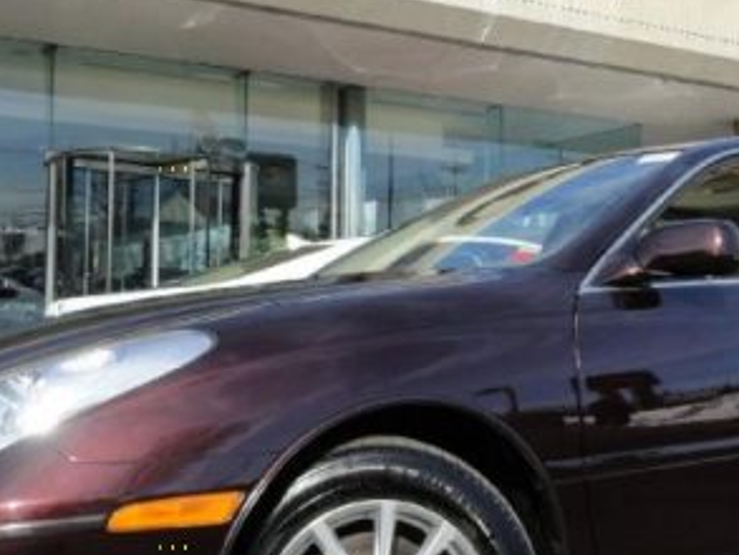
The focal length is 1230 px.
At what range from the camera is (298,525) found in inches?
109

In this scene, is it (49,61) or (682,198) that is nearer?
(682,198)

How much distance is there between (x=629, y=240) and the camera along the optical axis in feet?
11.1

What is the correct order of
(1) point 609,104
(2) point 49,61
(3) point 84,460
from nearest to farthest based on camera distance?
1. (3) point 84,460
2. (2) point 49,61
3. (1) point 609,104

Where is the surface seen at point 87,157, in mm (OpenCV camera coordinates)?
(-2935, -1253, 13138)

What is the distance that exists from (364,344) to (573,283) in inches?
26.1

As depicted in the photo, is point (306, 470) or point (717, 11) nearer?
point (306, 470)

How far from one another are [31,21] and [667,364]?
9.85 meters

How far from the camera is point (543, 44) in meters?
12.8

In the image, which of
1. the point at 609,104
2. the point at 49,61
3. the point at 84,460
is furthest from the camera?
the point at 609,104

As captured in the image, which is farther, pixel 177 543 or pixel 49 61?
pixel 49 61

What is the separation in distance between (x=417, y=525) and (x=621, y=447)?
1.93 feet

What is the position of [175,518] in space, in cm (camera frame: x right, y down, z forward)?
(-40, 50, 263)

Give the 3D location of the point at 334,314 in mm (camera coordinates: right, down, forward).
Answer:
(-82, 86, 2943)

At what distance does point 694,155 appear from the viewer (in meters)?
3.72

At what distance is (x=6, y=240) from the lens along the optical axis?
42.5 feet

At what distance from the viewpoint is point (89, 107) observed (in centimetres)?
1333

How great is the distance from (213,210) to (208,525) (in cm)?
1151

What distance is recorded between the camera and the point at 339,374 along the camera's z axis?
282 centimetres

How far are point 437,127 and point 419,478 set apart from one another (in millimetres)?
12909

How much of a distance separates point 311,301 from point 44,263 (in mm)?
10680

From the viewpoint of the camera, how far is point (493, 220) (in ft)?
12.6

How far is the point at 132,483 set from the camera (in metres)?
2.62
